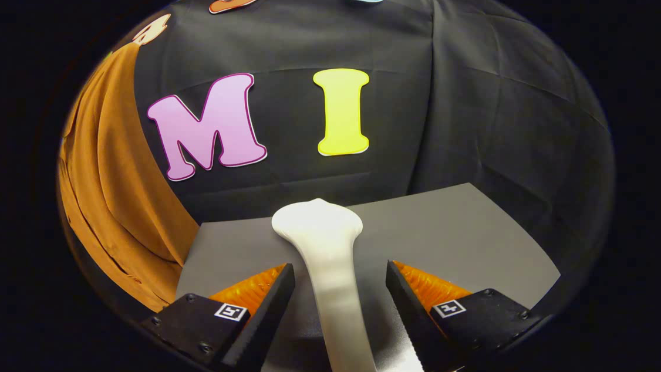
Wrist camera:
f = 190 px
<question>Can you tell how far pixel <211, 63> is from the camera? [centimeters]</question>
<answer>36.3 centimetres</answer>
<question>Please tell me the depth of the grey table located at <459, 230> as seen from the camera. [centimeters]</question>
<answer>21.8 centimetres</answer>
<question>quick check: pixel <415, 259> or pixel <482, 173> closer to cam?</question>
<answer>Pixel <415, 259></answer>
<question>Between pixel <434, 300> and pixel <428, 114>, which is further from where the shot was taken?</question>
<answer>Pixel <428, 114></answer>
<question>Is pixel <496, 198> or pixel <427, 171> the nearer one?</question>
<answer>Pixel <496, 198></answer>
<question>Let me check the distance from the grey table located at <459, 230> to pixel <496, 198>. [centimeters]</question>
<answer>60.9 centimetres</answer>
